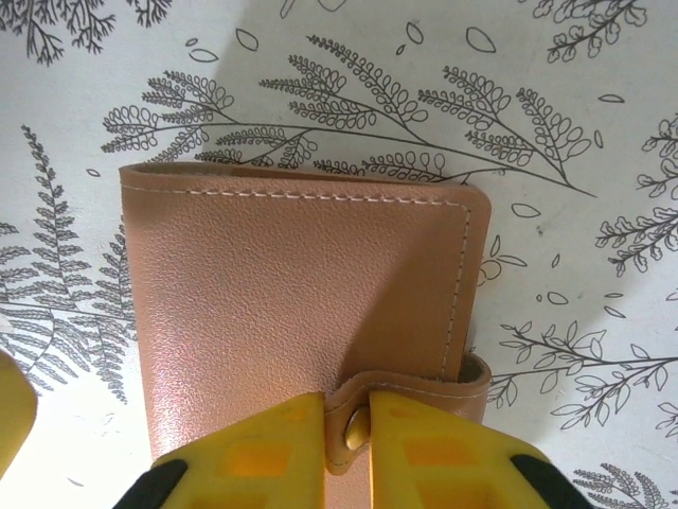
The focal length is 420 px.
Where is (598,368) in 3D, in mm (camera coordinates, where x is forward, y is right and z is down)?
(104, 65, 29)

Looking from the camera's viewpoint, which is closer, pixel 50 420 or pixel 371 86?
pixel 371 86

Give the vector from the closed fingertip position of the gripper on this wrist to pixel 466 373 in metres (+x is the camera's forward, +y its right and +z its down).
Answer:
(0.005, 0.029, -0.007)

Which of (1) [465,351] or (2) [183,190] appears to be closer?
(2) [183,190]

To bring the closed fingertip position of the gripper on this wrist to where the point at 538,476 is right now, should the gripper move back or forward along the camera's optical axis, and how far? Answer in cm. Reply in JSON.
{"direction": "back", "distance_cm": 3.6}

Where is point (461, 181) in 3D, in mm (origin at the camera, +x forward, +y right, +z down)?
(92, 26, -16)

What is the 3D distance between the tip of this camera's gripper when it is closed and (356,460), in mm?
13

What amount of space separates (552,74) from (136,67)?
88 mm

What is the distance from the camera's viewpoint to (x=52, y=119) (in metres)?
0.096

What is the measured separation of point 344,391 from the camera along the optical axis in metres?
0.086

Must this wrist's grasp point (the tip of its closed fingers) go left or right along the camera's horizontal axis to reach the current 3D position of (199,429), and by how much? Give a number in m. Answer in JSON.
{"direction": "left", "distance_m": 0.035}

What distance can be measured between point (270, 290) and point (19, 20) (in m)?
0.081

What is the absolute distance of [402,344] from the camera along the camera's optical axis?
0.086 meters

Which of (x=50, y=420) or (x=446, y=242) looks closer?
(x=446, y=242)

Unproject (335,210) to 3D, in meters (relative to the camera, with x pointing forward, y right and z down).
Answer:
(0.077, -0.001, -0.008)

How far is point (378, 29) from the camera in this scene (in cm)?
8.3

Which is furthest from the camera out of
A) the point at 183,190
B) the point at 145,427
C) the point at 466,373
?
the point at 145,427

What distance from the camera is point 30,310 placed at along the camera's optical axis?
11.4 cm

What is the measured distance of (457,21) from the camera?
8.2 cm

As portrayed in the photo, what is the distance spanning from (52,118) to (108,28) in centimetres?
2.5

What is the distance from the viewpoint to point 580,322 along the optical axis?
0.100m

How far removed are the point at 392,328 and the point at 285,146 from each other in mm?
46

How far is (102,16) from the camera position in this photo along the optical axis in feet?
0.287

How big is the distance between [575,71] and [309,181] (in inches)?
2.29

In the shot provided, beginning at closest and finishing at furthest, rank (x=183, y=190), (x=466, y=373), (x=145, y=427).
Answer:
1. (x=183, y=190)
2. (x=466, y=373)
3. (x=145, y=427)

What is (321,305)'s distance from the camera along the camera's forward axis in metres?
0.084

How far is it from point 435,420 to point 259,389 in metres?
0.039
